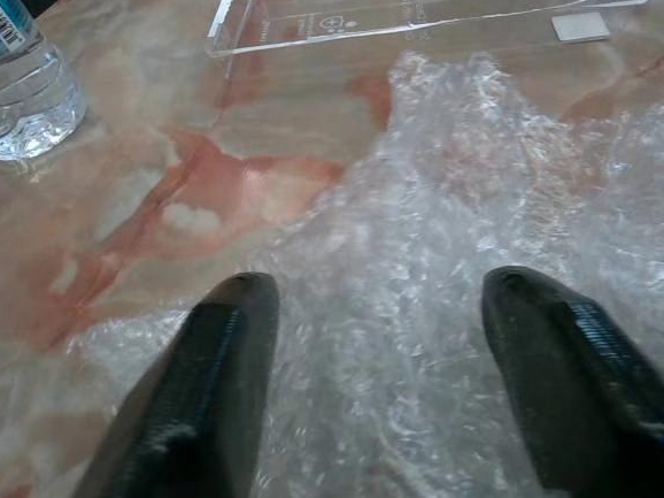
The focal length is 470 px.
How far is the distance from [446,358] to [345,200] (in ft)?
0.240

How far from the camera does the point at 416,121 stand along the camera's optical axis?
18.1cm

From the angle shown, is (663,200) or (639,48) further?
(639,48)

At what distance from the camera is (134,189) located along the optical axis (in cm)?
19.6

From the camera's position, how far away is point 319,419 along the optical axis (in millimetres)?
103

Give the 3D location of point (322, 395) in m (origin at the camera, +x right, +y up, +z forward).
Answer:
(-0.002, -0.033, 0.106)

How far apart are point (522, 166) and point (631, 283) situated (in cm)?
5.4

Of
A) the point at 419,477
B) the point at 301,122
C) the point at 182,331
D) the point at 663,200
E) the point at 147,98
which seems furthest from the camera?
the point at 147,98

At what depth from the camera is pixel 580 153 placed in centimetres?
15.0

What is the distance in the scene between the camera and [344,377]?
0.107m

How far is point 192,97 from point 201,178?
62 mm

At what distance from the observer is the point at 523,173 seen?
145 mm

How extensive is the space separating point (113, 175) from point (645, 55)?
0.763 feet

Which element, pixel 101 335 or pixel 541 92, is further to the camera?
pixel 541 92

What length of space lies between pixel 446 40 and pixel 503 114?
6.6 centimetres

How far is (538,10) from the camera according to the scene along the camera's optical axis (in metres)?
0.223

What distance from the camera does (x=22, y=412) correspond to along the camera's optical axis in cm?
14.1

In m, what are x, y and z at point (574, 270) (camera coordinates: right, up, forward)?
(0.061, -0.005, 0.115)

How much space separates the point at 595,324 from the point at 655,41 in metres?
0.194

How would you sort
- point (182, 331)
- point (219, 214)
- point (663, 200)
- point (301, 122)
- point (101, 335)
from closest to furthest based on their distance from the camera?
point (182, 331) < point (663, 200) < point (101, 335) < point (219, 214) < point (301, 122)

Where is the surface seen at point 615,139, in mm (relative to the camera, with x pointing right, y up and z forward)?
(96, 37, 155)

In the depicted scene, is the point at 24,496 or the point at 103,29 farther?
the point at 103,29

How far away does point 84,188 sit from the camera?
202 mm
